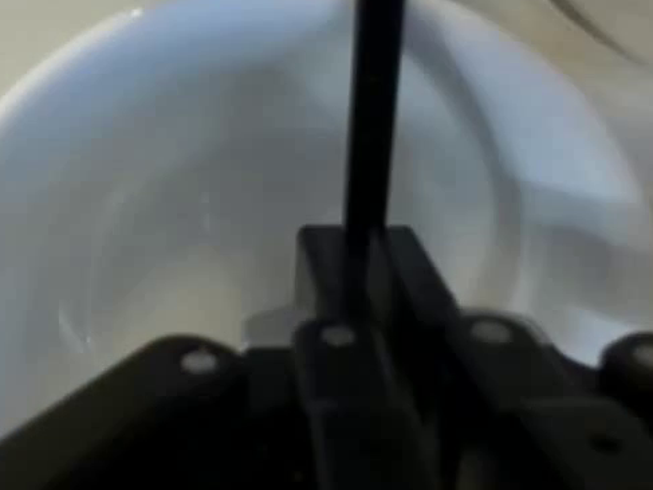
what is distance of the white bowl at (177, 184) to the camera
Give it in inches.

7.1in

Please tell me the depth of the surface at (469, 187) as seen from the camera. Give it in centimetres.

18.6cm

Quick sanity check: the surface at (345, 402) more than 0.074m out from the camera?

yes

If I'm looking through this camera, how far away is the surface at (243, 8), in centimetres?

15.7cm

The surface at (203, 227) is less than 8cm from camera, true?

no

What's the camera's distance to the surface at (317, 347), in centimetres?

12.6cm

